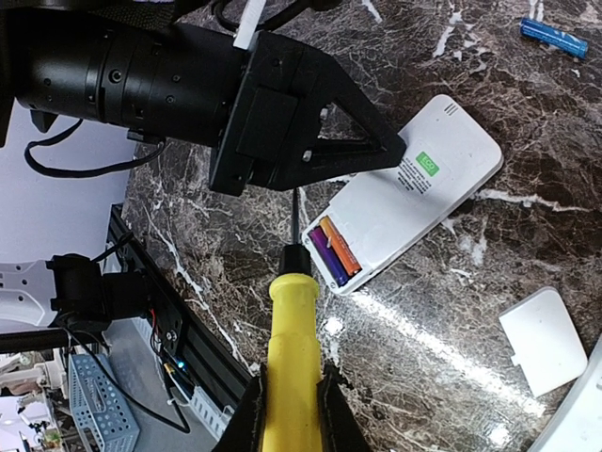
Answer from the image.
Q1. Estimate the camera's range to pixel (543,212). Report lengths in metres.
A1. 0.137

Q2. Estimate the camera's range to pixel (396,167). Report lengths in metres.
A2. 0.176

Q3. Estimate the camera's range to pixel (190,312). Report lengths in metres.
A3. 0.347

